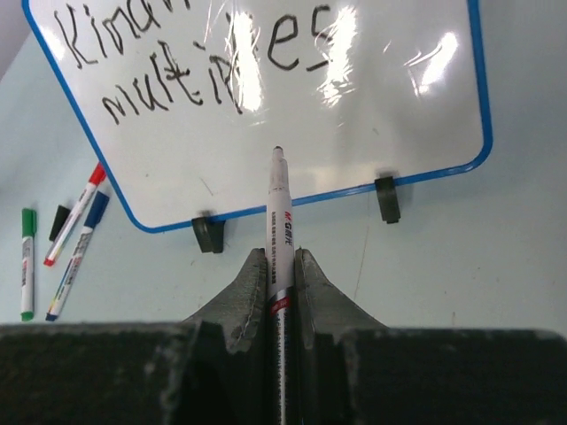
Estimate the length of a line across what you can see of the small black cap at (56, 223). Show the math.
Real size: about 4.0 cm
Endpoints: (49, 239), (65, 206)
Size in the image = sqrt((65 - 49)^2 + (239 - 206)^2) = 37 px
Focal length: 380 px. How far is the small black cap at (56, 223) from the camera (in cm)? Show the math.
Distance from the camera = focal length * real size / size in the image = 380 * 4.0 / 37 = 41.1 cm
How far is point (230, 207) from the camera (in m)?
0.315
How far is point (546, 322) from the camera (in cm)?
22.5
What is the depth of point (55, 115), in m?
0.525
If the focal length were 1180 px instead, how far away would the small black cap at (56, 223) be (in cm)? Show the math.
Distance from the camera = focal length * real size / size in the image = 1180 * 4.0 / 37 = 127.6 cm
